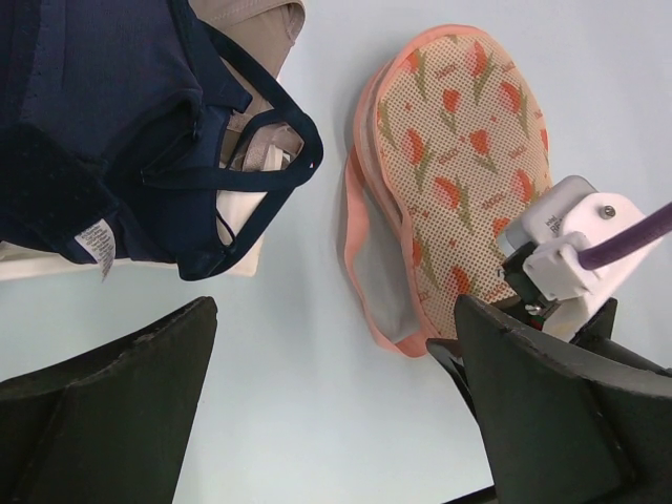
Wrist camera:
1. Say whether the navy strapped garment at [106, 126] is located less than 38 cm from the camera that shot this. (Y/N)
Y
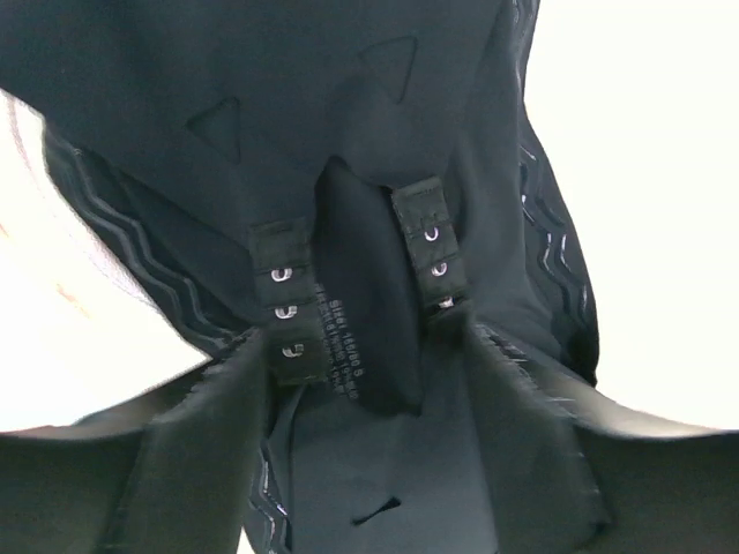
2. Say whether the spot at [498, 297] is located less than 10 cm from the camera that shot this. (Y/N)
N
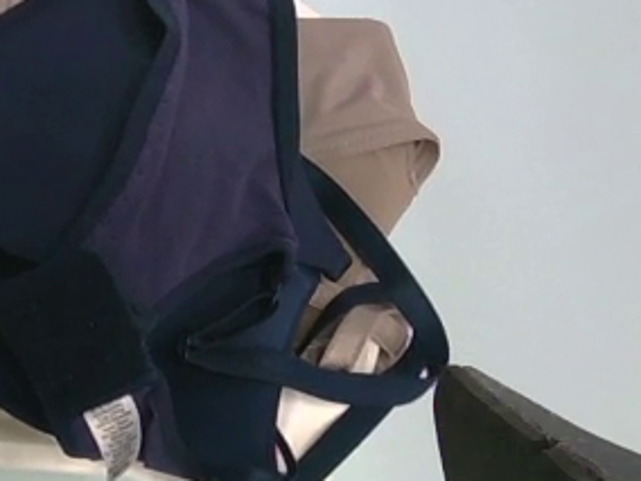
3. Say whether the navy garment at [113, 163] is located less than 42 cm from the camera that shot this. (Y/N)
Y
